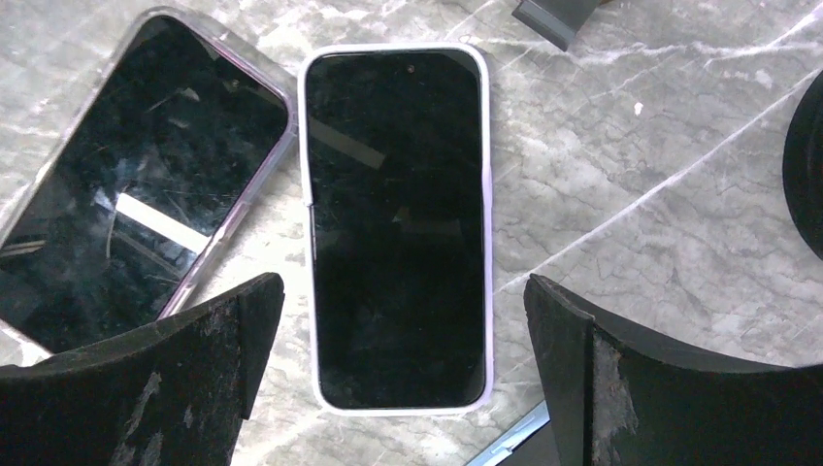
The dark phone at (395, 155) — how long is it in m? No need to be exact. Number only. 0.15
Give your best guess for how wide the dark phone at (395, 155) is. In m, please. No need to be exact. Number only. 0.07
